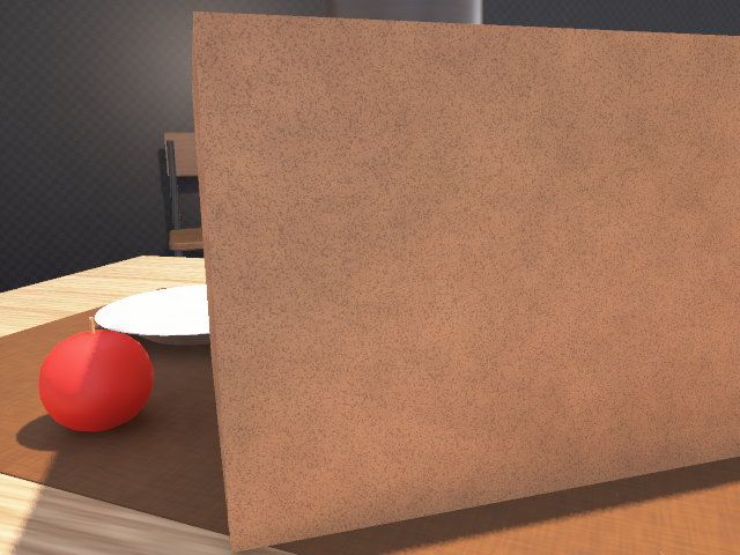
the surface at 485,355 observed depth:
27.9 centimeters.
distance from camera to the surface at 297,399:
25.8 centimeters.
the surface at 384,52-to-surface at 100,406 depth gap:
11.6 centimeters.
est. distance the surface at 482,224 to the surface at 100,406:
24.7 centimeters.
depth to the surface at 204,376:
47.0 centimeters.
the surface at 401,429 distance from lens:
27.5 centimeters.
